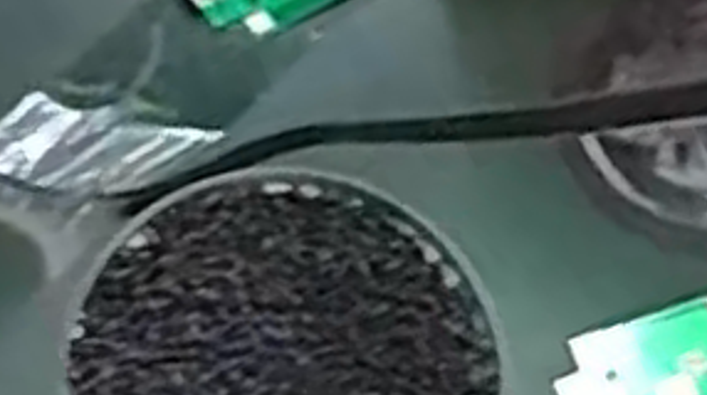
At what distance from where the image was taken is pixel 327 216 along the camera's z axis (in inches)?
16.59

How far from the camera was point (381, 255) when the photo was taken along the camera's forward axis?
0.419m

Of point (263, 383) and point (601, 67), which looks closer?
point (263, 383)

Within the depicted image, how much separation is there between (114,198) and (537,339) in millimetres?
121

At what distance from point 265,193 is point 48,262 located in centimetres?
6.2

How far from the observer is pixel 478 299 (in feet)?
1.392

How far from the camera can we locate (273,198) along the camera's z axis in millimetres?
420

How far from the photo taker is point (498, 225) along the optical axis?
17.34 inches

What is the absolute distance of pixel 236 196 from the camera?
42.0cm

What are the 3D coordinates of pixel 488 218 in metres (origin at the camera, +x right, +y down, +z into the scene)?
(0.037, 0.006, 0.440)

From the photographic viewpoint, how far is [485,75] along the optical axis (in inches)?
17.85

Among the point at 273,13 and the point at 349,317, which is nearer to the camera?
the point at 349,317

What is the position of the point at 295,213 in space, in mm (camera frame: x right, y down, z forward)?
(-15, 4, 419)

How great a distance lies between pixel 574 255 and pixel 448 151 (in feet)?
0.147

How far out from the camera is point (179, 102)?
450mm

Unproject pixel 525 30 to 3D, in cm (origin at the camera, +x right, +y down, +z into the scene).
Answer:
(4.9, -4.7, 45.8)

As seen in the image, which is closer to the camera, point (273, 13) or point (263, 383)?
point (263, 383)

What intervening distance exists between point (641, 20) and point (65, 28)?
16.4 cm

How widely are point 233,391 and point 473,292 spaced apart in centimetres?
7.0

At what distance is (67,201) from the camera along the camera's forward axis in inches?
16.96

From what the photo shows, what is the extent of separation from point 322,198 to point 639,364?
0.095m
